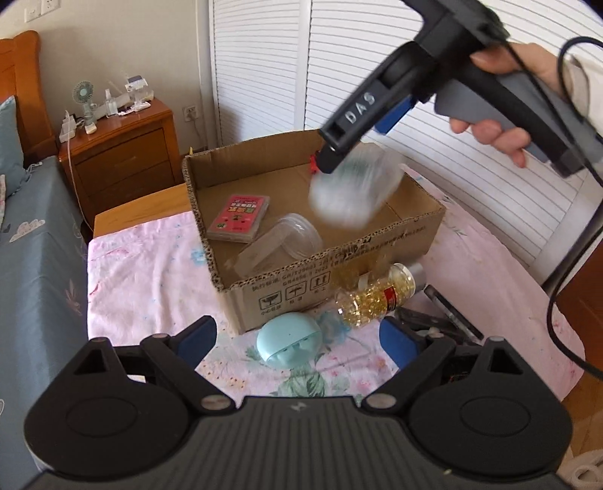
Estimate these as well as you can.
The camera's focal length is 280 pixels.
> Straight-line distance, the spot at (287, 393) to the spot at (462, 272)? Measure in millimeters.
I'd say 227 mm.
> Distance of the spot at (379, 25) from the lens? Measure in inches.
Close to 15.4 in.
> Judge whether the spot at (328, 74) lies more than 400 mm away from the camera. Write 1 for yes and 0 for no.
1
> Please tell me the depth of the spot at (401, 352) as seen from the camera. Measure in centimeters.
I'd say 10.6 cm.
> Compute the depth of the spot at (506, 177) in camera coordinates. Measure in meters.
Approximately 0.356 m.
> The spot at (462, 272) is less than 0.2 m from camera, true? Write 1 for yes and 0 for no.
0
